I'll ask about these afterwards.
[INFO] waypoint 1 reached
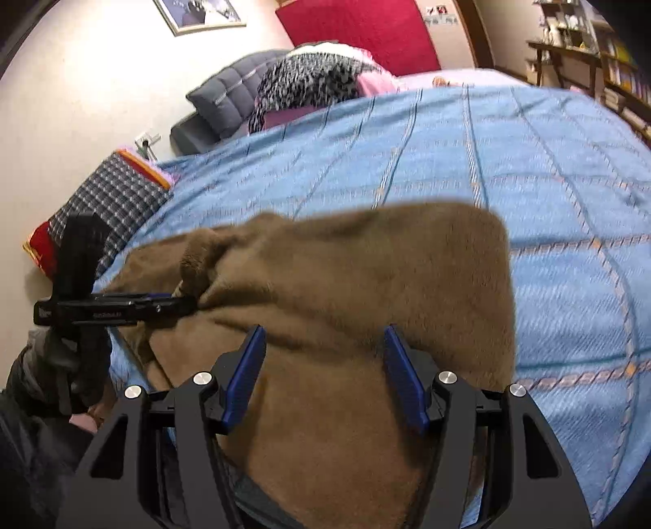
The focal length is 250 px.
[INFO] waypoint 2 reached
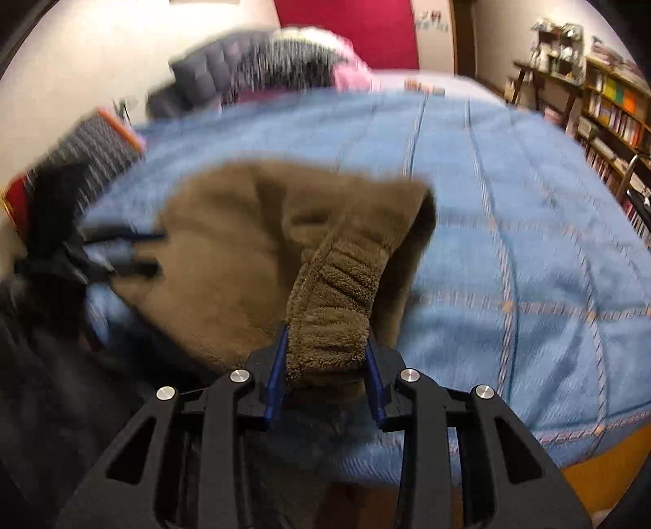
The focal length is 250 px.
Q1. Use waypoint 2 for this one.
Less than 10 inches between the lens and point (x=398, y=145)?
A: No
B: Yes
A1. A: No

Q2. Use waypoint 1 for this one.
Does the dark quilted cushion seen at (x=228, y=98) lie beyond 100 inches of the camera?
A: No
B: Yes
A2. A: No

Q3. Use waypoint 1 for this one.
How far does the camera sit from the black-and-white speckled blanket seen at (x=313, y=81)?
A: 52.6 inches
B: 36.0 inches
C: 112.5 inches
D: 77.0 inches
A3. B: 36.0 inches

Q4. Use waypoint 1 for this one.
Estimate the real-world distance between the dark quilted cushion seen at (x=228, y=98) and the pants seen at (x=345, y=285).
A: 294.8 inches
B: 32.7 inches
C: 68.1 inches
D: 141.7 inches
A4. C: 68.1 inches

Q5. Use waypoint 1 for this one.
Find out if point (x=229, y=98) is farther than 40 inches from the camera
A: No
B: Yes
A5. B: Yes

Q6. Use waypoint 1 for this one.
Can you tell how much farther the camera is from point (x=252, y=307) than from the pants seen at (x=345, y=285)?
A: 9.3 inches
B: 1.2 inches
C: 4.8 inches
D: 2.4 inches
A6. B: 1.2 inches

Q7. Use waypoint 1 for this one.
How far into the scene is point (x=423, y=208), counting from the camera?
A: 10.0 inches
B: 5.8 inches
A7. B: 5.8 inches

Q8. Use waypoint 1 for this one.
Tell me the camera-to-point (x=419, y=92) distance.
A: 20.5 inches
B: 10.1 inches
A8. A: 20.5 inches

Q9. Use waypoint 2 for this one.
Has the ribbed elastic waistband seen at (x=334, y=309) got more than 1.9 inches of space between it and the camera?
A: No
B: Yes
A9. B: Yes

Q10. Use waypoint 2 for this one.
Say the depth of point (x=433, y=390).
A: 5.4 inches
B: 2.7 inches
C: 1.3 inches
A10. B: 2.7 inches

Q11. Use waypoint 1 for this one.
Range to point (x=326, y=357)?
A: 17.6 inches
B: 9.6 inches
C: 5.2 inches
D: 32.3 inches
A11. C: 5.2 inches

